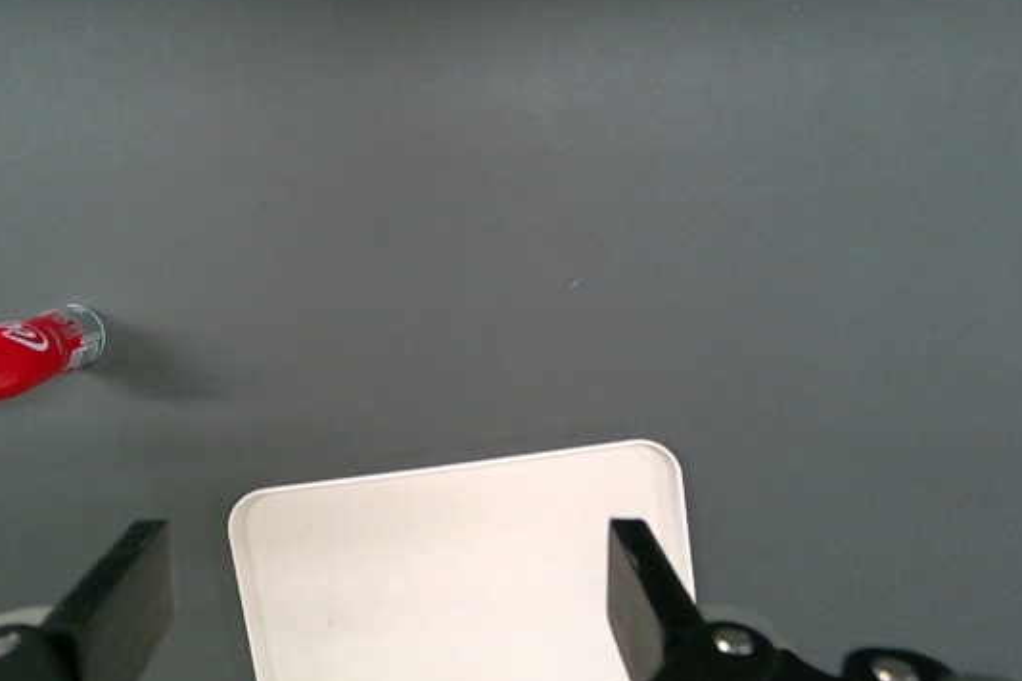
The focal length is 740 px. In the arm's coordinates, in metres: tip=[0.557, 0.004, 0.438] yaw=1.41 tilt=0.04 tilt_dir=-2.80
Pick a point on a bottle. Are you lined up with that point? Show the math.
Bottle: pixel (4, 359)
Spot straight below the gripper: (431, 294)
Error right in the image ≈ -0.288 m
Error up in the image ≈ -0.025 m
Image right, in the arm's axes = (cos(yaw), sin(yaw)) = (cos(1.41), sin(1.41)) = (0.160, 0.987)
Image up, in the arm's axes = (-sin(yaw), cos(yaw)) = (-0.987, 0.160)
Move = error right · image right + error up · image up = -0.288 · (0.160, 0.987) + (-0.025) · (-0.987, 0.160) = (-0.021, -0.288) m
New position = tip + move = (0.557, 0.004) + (-0.021, -0.288) = (0.536, -0.284) m
Length of the move = √((-0.021)² + (-0.288)²) = 0.289 m
Lined up (within 0.02 m)? 0.289 ≥ 0.02, so no
